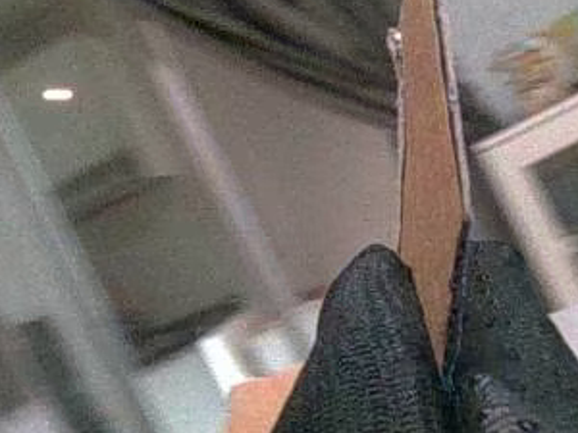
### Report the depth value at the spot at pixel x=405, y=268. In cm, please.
8.4

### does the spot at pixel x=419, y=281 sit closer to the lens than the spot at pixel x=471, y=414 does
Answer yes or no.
No.

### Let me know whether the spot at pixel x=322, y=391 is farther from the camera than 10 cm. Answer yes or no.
No.

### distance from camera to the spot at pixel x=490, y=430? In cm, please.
6.0

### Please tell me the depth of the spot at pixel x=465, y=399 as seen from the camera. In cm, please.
6.4

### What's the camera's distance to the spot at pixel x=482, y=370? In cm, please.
6.5

